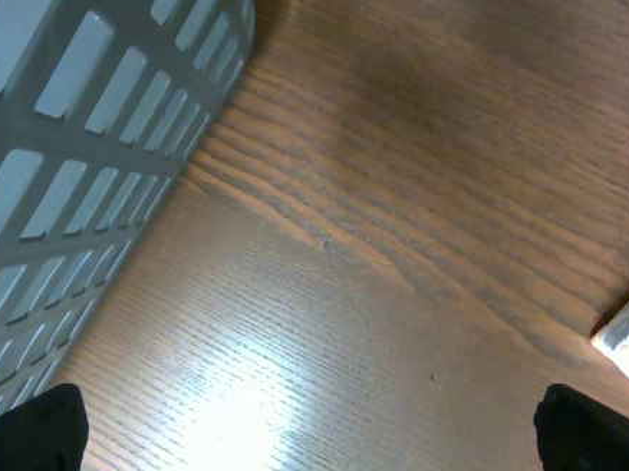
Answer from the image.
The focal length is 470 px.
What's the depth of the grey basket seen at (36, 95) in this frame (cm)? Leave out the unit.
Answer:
11.5
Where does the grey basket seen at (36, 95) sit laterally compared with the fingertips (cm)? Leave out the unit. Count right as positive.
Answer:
-6.6
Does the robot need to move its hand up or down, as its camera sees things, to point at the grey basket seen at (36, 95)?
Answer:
up
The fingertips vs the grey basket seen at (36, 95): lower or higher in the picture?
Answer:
lower
